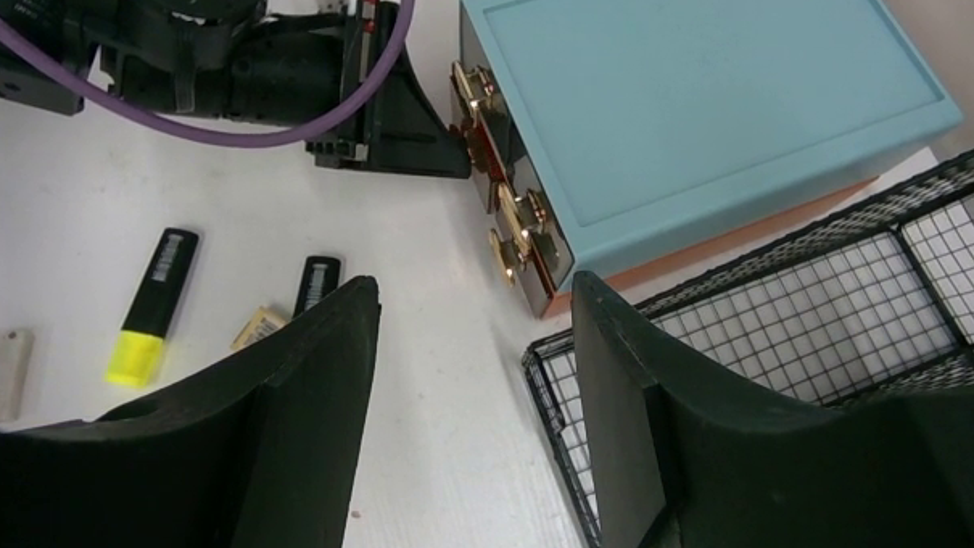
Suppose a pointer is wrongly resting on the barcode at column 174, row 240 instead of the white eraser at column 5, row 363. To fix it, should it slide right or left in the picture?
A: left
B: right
A

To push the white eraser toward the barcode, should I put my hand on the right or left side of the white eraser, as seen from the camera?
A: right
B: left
B

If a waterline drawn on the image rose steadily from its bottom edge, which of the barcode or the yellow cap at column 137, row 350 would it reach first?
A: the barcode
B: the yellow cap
B

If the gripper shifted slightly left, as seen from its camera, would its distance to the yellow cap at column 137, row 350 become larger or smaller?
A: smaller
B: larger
A

